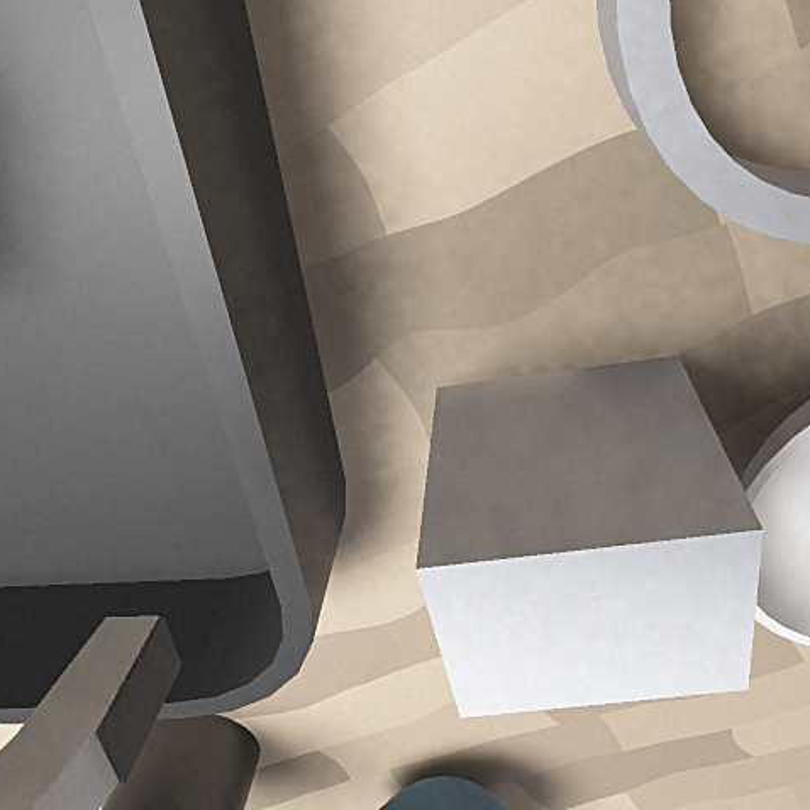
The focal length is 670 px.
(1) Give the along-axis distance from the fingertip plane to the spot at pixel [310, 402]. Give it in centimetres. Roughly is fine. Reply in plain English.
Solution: The spot at pixel [310, 402]: 7 cm.
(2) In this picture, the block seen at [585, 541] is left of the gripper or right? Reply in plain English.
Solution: Hmm, right.
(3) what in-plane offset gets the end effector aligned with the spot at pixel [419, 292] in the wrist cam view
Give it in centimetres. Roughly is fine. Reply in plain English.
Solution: About 2 cm to the left and 2 cm up.
